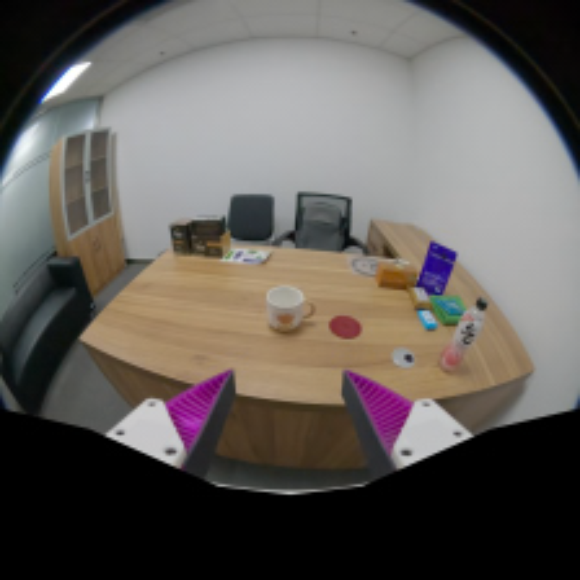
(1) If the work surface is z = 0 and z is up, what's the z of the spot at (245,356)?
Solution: 0.000 m
